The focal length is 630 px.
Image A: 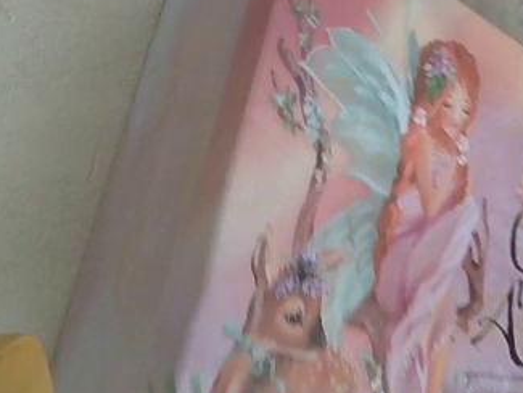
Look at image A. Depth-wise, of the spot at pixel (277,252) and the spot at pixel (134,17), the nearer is the spot at pixel (277,252).
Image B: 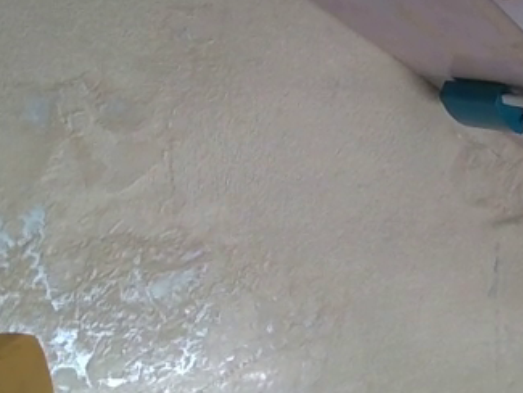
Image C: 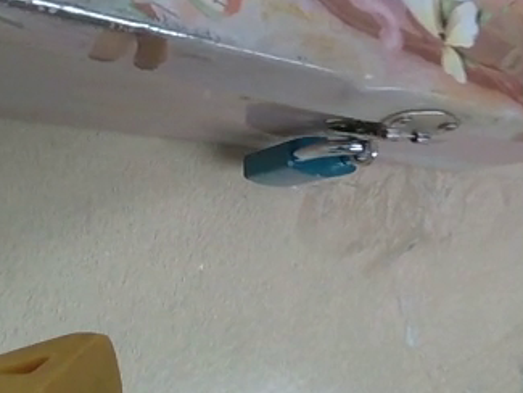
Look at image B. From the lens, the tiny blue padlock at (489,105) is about 208 mm away.
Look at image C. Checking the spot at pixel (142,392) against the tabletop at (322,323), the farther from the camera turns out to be the tabletop at (322,323).
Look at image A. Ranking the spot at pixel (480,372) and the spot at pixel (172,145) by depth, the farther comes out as the spot at pixel (480,372).
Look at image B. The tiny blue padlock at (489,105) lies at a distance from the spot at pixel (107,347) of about 142 mm.
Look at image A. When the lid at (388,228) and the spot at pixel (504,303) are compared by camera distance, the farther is the spot at pixel (504,303).
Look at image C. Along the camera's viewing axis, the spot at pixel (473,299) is 266 mm out.
